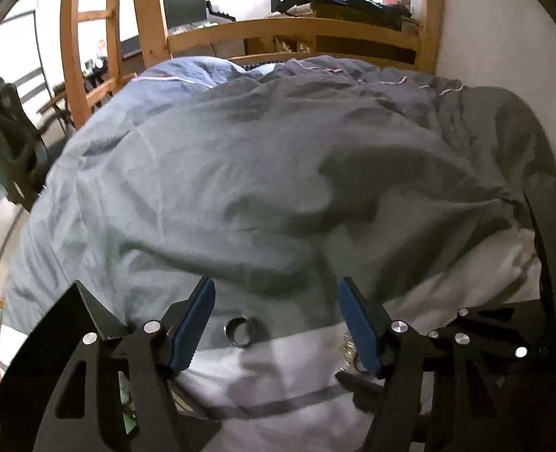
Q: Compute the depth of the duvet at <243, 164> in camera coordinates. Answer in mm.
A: Looks like 184 millimetres.
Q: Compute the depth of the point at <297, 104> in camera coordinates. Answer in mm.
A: Looks like 232 millimetres.
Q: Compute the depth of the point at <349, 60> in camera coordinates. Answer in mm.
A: Looks like 508 millimetres.
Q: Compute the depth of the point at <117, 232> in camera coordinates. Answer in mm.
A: Looks like 148 millimetres.
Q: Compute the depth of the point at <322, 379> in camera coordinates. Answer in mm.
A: Looks like 129 millimetres.
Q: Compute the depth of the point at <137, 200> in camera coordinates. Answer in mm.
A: Looks like 161 millimetres.
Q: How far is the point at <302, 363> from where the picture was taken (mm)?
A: Approximately 135 millimetres.
